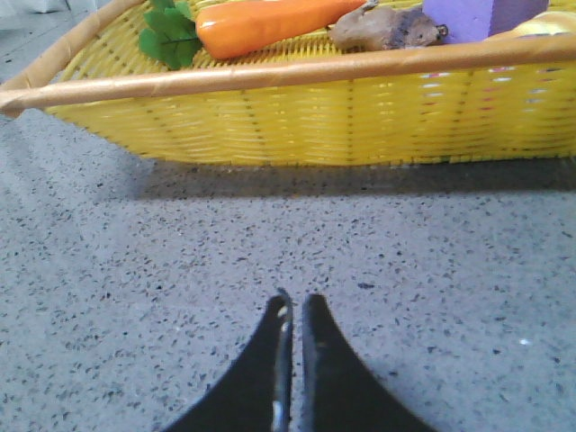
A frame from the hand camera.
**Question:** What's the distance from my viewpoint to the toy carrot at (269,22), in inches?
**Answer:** 14 in

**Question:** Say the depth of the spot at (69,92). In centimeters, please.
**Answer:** 19 cm

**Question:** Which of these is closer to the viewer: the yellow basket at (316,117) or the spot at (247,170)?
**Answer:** The yellow basket at (316,117)

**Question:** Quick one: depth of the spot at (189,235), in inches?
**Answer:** 8 in

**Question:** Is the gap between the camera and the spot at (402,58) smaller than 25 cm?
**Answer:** Yes

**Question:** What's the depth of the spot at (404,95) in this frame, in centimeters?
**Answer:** 18 cm

